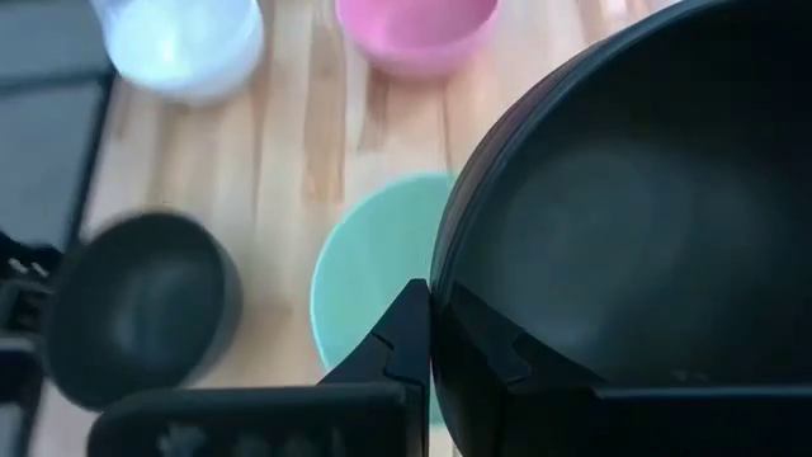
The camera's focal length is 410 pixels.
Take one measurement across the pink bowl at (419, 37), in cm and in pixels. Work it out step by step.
True size ≈ 11.6 cm
Edges: (350, 39), (484, 39)
Apparent size = 484 − 350 = 134 px
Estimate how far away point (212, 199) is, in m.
0.40
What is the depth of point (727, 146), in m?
0.13
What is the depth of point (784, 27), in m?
0.10
